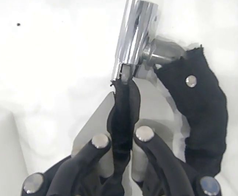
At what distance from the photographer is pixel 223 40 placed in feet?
0.335

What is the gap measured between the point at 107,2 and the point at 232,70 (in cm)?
8.9

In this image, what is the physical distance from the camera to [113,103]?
0.117 metres

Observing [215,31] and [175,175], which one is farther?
[215,31]

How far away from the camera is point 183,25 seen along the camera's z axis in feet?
0.341

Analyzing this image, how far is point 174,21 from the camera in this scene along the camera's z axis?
10.4cm

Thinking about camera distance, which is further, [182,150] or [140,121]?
[182,150]

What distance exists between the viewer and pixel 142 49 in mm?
106

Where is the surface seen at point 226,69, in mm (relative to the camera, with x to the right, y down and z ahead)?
(68, -18, 109)

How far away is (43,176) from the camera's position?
0.241 feet

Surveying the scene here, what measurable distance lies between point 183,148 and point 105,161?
0.083m

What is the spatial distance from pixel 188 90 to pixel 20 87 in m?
0.134

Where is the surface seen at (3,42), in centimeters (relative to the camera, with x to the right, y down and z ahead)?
(-9.0, -4.3, 13.5)

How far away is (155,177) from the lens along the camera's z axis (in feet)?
0.247

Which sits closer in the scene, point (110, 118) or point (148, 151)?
point (148, 151)

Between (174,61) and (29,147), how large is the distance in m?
0.162

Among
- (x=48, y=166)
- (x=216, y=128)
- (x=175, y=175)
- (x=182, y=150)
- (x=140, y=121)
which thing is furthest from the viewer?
(x=48, y=166)

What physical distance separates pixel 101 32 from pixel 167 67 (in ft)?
0.157

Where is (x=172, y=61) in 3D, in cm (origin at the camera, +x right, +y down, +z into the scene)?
(3.3, -2.2, 10.7)

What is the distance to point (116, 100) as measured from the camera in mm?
118

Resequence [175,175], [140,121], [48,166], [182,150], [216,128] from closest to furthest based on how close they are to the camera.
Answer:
1. [175,175]
2. [140,121]
3. [216,128]
4. [182,150]
5. [48,166]

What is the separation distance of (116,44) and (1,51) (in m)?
0.096

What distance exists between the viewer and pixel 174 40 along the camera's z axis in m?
0.109
